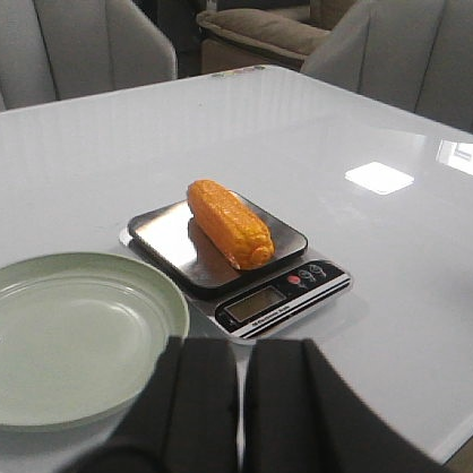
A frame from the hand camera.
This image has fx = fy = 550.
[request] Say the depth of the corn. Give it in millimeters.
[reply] Roughly 479 mm from the viewpoint.
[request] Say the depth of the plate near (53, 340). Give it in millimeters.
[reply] Roughly 452 mm from the viewpoint.
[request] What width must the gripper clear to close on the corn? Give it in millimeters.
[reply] 45 mm wide.
